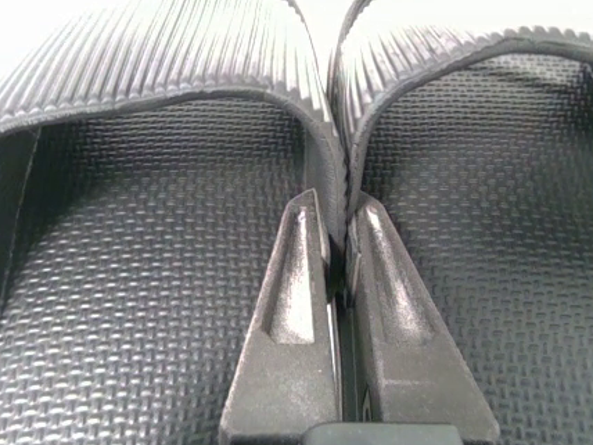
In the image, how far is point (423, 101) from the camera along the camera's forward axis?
0.529 ft

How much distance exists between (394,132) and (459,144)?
0.078 ft

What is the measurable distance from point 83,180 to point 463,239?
0.125 metres

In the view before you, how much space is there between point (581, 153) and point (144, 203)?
0.150 meters

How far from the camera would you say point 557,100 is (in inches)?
6.25

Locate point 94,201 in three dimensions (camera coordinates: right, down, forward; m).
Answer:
(-0.065, -0.007, 0.148)

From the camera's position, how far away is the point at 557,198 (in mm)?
152

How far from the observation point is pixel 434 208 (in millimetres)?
153

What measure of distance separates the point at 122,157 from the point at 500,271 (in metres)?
0.127

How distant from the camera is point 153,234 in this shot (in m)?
0.143

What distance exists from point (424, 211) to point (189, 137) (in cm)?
8.3

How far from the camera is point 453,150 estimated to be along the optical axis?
16.1 centimetres

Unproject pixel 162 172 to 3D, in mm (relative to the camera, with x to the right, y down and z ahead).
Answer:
(-44, -17, 152)

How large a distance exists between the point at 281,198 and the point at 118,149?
57mm

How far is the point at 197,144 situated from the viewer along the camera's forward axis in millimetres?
155

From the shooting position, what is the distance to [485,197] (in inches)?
6.11

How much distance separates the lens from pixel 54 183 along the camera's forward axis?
0.486 feet

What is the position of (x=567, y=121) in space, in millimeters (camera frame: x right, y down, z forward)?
(96, -36, 160)
